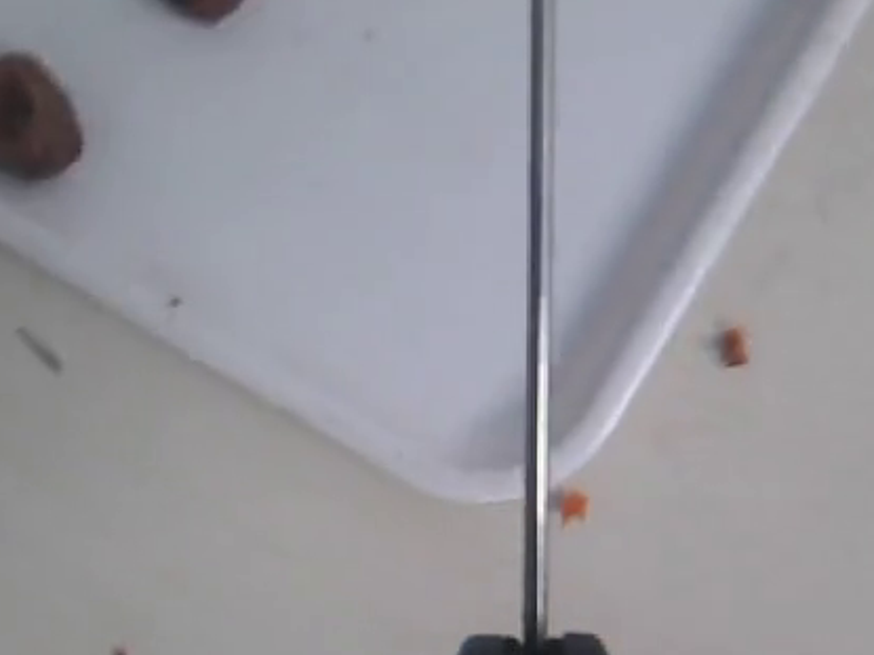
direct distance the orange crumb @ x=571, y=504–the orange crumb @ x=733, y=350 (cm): 5
